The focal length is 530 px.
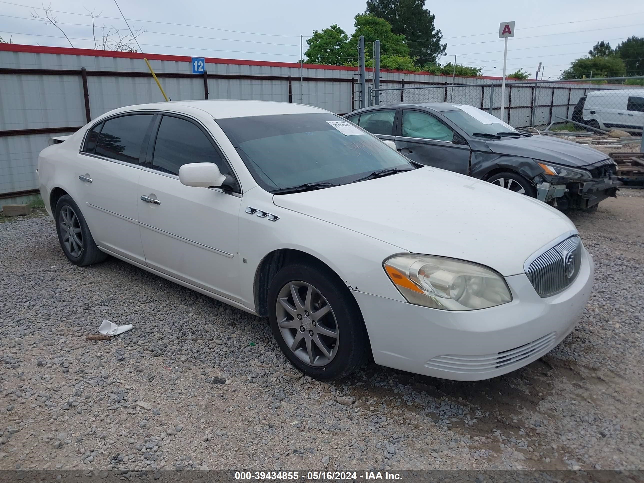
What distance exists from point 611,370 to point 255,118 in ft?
9.70

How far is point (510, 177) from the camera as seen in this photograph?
665 centimetres

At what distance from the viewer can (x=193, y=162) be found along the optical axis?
3855mm

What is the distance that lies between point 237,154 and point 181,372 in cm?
147

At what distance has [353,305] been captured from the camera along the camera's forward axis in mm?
2873

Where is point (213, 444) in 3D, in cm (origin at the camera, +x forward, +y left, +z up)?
(264, 54, -102)

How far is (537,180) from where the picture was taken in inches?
252

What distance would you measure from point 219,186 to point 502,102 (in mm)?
10555

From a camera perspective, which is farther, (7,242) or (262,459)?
(7,242)

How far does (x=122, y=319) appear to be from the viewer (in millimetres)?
4105

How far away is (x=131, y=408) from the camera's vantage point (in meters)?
2.94

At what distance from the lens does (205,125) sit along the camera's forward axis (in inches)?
151

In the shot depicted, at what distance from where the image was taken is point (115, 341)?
3.74 m

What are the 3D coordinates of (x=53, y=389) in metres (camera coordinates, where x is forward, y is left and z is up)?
(3.13, 1.59, -0.88)

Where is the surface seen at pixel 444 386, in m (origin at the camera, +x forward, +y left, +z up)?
(3.14, -0.73, -0.86)

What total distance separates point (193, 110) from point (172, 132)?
245 mm

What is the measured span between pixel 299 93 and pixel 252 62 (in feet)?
4.76

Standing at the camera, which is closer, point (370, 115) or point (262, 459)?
point (262, 459)

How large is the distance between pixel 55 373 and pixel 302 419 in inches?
64.5

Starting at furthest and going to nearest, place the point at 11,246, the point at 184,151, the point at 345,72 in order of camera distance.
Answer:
the point at 345,72 > the point at 11,246 > the point at 184,151

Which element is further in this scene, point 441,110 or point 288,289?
point 441,110

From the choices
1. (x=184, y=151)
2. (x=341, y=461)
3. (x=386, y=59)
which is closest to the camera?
(x=341, y=461)

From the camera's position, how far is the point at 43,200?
558 centimetres
